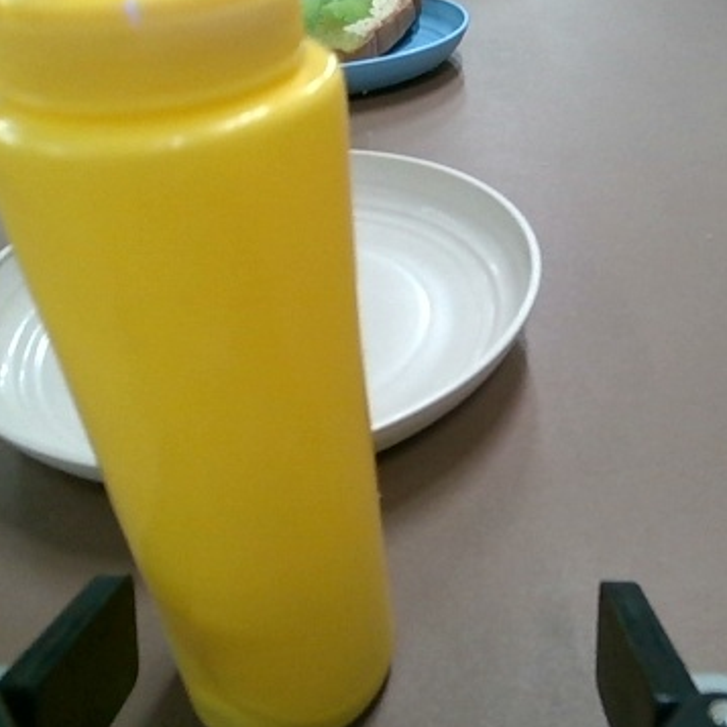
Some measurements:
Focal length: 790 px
Question: how much left or right till im lined up with the bottle @ x=196, y=349
Roughly is fine.
Answer: 2 centimeters left.

Question: My hand camera: how far up or down to the bottle @ x=196, y=349 from my aim? Roughly is fine.
Answer: Just 6 centimeters up.

Question: distance from camera to the bottle @ x=196, y=349? Roughly is fine.
Answer: It's roughly 10 centimeters from the lens.

